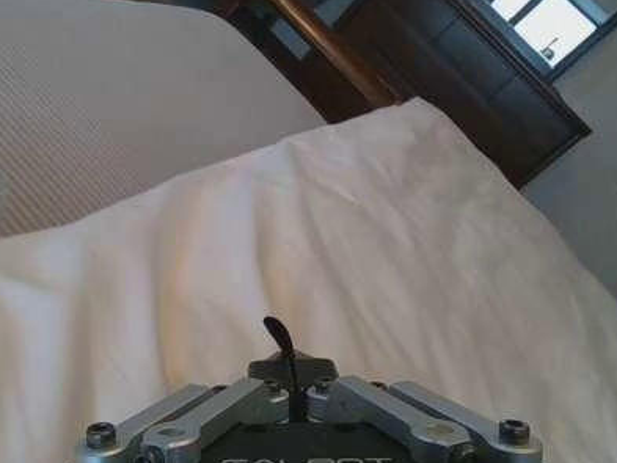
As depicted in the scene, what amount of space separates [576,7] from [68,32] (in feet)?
9.436

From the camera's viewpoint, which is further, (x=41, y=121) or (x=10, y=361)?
(x=41, y=121)

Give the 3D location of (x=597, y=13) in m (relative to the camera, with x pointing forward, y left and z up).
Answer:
(3.036, -1.358, 1.032)

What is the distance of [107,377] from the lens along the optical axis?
203 mm

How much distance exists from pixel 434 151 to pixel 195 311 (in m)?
0.857

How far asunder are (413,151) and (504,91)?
2063 mm

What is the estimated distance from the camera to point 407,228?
0.629 m

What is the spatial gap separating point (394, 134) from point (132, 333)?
2.573 feet

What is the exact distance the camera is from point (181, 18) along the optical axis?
1.201 meters

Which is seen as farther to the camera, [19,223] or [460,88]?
[460,88]

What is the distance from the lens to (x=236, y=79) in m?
1.172

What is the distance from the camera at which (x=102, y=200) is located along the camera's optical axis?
58.8 cm

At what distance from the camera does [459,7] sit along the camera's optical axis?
109.06 inches

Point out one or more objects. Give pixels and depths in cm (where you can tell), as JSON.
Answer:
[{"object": "white sheet", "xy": [222, 316], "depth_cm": 29.5}, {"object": "T-shirt", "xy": [281, 338]}]

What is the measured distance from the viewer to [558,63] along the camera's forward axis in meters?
3.128

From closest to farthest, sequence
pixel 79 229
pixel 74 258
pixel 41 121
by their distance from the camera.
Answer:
pixel 74 258
pixel 79 229
pixel 41 121

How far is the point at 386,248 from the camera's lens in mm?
529

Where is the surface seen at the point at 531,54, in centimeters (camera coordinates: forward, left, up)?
(314.8, -109.3, 87.5)
